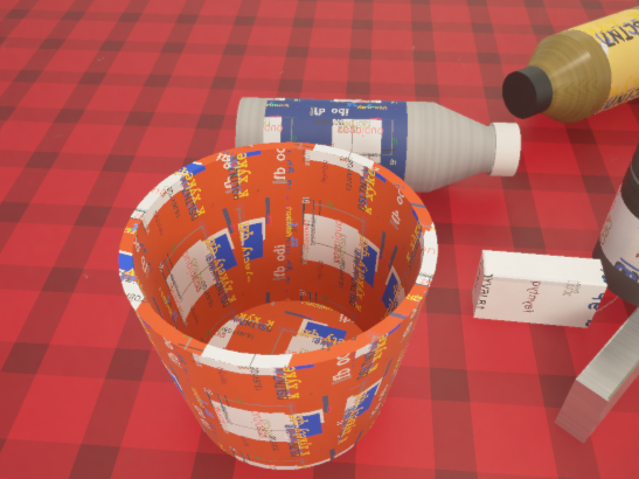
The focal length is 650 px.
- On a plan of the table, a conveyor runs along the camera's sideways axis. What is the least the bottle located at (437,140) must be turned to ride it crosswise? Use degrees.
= 87
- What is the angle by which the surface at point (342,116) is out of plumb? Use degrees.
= 75
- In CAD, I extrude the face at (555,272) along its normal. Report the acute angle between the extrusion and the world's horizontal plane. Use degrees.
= 90
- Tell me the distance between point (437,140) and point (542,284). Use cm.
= 9.8
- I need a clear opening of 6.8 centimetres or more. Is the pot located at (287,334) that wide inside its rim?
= yes
